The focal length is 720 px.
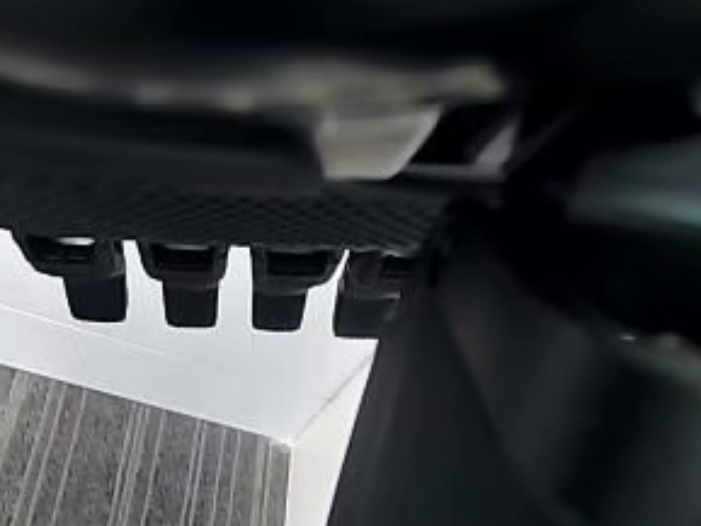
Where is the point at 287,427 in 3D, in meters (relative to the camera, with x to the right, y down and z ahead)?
(-0.062, 0.163, 0.709)

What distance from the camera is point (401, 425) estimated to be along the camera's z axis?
0.183 feet

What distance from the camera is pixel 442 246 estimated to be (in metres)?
0.059

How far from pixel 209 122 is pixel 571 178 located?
27 millimetres

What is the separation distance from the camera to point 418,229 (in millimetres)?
74

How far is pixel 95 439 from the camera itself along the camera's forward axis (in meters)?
0.631

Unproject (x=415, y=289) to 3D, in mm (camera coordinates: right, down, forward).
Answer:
(5, 2, 60)

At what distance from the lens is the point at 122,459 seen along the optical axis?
2.074 ft

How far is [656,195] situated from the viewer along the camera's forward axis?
0.176ft

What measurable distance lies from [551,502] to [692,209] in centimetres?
2.2

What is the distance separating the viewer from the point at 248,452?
69.9 centimetres

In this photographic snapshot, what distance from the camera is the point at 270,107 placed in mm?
58

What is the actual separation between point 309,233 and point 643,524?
0.046 metres

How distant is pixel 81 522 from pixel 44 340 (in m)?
0.165

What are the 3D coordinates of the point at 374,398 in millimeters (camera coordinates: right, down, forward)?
(2, 12, 62)

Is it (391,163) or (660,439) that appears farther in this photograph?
(391,163)

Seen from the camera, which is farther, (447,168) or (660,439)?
(447,168)

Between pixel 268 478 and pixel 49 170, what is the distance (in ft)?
2.192

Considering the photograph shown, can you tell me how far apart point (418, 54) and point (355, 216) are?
0.020m

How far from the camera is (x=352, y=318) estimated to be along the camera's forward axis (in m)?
0.115
